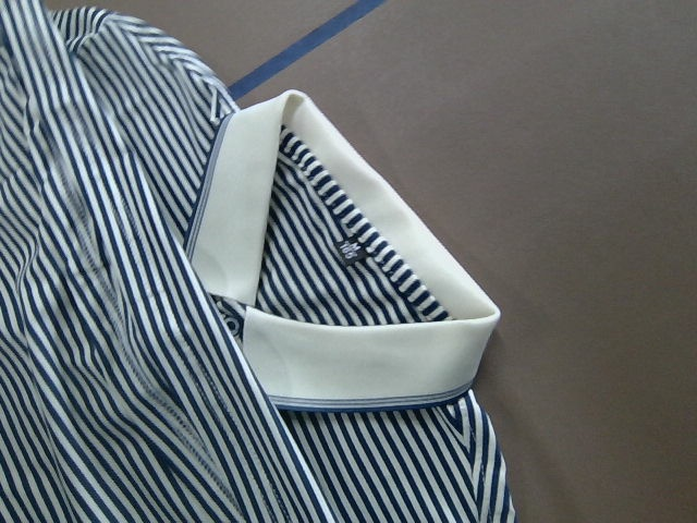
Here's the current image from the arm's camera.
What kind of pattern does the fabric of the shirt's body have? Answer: It has narrow dark blue and white stripes.
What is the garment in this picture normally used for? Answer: It is a shirt, normally worn to clothe the upper body.
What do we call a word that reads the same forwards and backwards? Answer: Such a word is called a palindrome.
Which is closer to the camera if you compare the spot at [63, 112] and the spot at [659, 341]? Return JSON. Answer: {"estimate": "spot at [659, 341]"}
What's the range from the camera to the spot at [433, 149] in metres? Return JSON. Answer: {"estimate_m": 0.271}
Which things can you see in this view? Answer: A collared shirt, its neck label, a brown surface and a blue line.
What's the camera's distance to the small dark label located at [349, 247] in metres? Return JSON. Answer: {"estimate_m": 0.263}
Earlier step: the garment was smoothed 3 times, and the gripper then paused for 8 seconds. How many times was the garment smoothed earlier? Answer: 3 times
